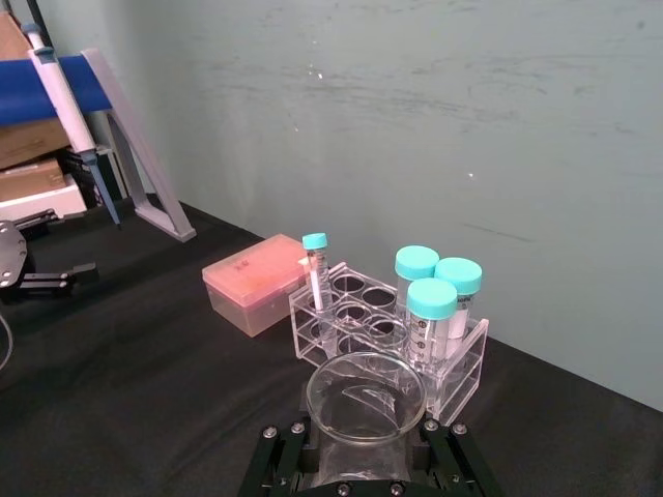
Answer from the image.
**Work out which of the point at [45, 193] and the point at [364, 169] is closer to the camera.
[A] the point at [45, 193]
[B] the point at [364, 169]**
[B]

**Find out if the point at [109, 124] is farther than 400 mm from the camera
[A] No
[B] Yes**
[B]

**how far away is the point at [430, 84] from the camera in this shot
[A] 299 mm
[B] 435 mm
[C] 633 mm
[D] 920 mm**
[C]

